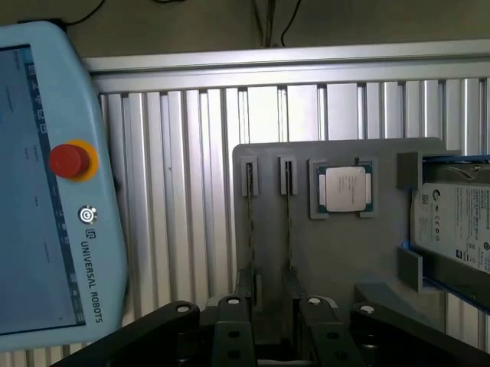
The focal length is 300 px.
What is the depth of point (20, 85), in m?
0.265
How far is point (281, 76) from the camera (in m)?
0.302
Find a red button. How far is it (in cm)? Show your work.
Pixel: (69, 160)
Endpoints: (68, 144), (68, 177)
Apparent size = 177 − 144 = 33 px
Real size ≈ 2.7 cm
Depth = focal length × real size ÷ apparent size = 300 × 2.7 ÷ 33 = 24.5 cm
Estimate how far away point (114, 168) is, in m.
0.310
